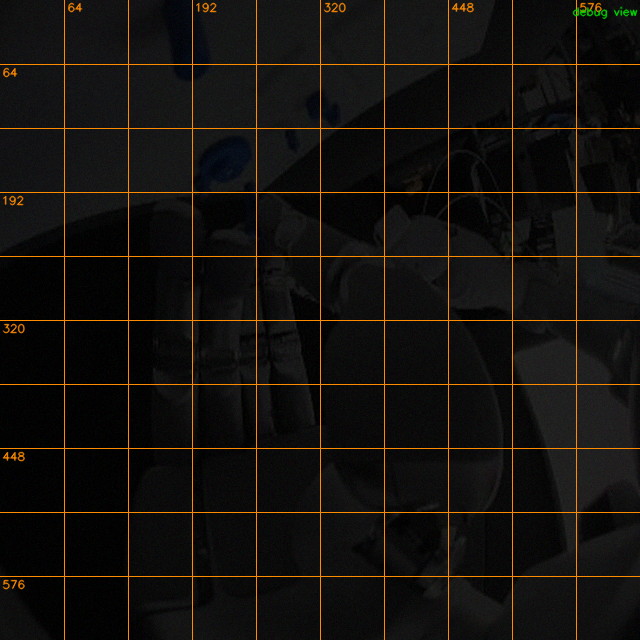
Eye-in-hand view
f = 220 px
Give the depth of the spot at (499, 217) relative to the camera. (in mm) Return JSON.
{"value_mm": 907}
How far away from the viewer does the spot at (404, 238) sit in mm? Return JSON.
{"value_mm": 277}
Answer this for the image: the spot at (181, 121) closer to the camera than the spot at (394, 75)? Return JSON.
{"value": true}
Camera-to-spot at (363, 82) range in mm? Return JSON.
{"value_mm": 179}
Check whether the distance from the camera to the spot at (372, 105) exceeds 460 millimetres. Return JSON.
{"value": false}
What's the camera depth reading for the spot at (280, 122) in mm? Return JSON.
{"value_mm": 200}
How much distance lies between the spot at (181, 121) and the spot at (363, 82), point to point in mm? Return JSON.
{"value_mm": 188}
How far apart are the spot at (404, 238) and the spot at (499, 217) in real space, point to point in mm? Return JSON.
{"value_mm": 1127}
